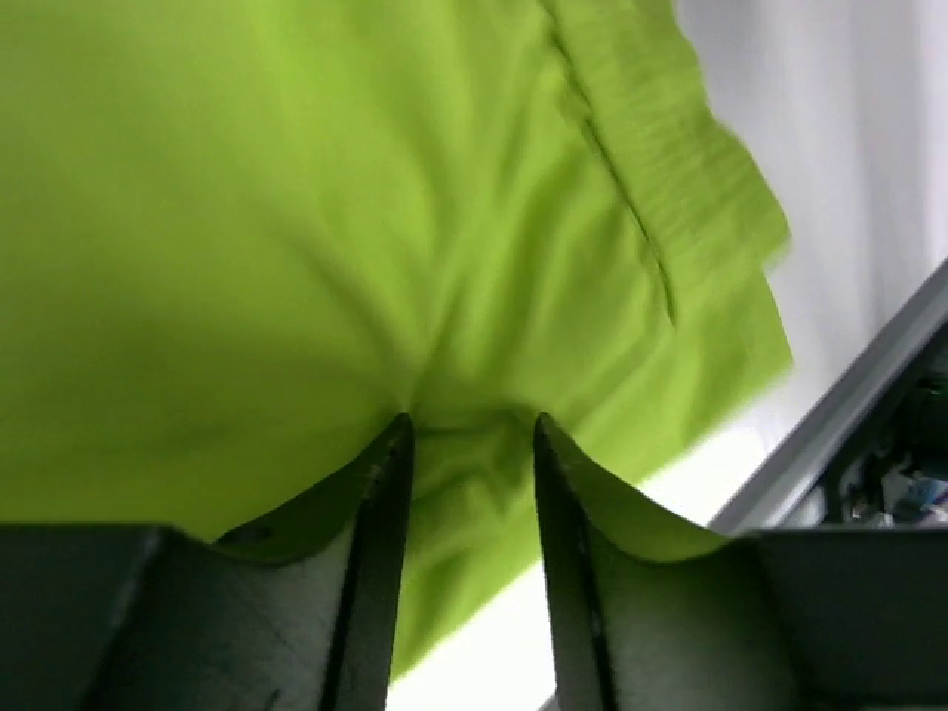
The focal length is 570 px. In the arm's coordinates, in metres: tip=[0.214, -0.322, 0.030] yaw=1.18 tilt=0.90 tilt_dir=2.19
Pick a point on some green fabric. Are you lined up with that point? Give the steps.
Green fabric: at (296, 224)
Going straight down, the gripper lands at: (448, 414)
Offset right in the image ≈ -0.040 m
Offset up in the image ≈ 0.050 m
Image right, in the arm's axes = (cos(yaw), sin(yaw)) = (cos(1.18), sin(1.18)) = (0.381, 0.925)
Image up, in the arm's axes = (-sin(yaw), cos(yaw)) = (-0.925, 0.381)
Move = offset right × image right + offset up × image up = -0.040 × (0.381, 0.925) + 0.050 × (-0.925, 0.381) = (-0.061, -0.018) m
Goal = tip + move = (0.214, -0.322) + (-0.061, -0.018) = (0.153, -0.340) m
Distance to move = √((-0.061)² + (-0.018)²) = 0.064 m
Lined up (within 0.02 m)? 0.064 ≥ 0.02, so no
